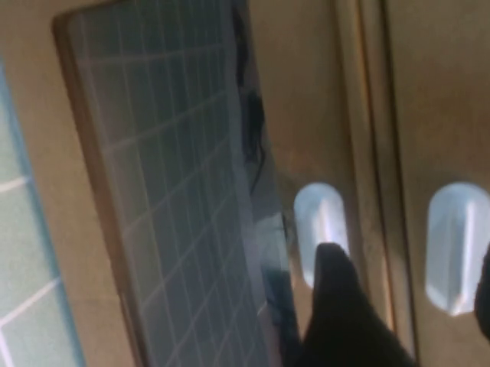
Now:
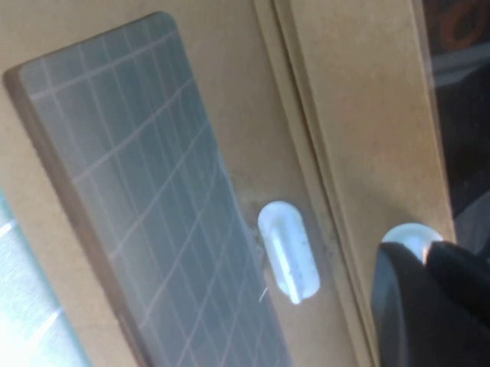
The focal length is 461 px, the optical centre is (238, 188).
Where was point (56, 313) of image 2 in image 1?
[53, 282]
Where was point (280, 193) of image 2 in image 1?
[324, 175]
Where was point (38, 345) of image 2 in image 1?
[29, 313]
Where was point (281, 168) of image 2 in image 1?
[330, 147]
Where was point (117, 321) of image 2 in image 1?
[118, 299]
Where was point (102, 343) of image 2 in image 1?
[97, 322]
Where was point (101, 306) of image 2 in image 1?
[104, 280]
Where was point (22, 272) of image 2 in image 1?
[26, 232]
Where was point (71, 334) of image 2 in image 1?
[64, 309]
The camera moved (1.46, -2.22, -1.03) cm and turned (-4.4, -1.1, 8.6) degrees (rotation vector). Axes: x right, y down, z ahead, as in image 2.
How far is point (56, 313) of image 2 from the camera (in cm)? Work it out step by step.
In image 1: (53, 282)
Lens distortion: small
With the camera's turn undone = (53, 282) rotated by (4.4, 1.1, -8.6) degrees = (79, 270)
Shift in y = 270 - 313 = -43 px
Pixels from centre = 270 - 188 = 82 px
Depth = (focal length * move down - pixels from centre * move ahead) / shift = (461 * (-2.22) - 82 * (-1.03)) / (-43) = (-1023.42 - (-84.46)) / (-43) = -938.96 / (-43) = 21.8 cm
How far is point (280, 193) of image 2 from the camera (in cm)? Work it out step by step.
In image 1: (324, 175)
Lens distortion: small
With the camera's turn undone = (324, 175) rotated by (4.4, 1.1, -8.6) degrees = (328, 126)
Shift in y = 126 - 193 = -67 px
Pixels from centre = 126 - 188 = -62 px
Depth = (focal length * move down - pixels from centre * move ahead) / shift = (461 * (-2.22) - (-62) * (-1.03)) / (-67) = (-1023.42 - 63.86) / (-67) = -1087.28 / (-67) = 16.2 cm
